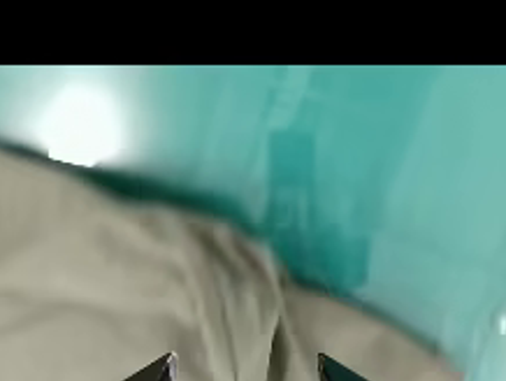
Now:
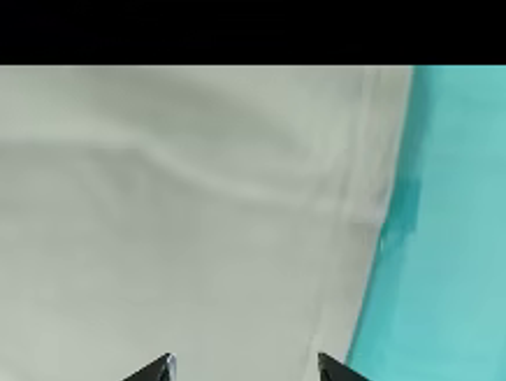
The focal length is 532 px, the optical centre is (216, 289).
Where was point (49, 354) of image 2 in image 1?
out of view
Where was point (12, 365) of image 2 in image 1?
out of view
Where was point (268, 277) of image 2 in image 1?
out of view
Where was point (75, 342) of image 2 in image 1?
out of view
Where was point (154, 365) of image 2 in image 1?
on the gripper
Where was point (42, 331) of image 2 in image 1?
out of view
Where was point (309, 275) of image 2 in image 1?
out of view
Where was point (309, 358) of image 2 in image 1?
out of view
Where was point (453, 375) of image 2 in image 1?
out of view
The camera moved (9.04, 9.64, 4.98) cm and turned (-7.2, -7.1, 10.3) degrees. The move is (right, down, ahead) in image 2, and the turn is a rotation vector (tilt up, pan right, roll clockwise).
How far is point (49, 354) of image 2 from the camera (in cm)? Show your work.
In image 1: out of view, so can't triangulate
Depth ≈ 33.1 cm
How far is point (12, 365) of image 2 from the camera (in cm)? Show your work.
In image 1: out of view, so can't triangulate
Depth ≈ 33.8 cm
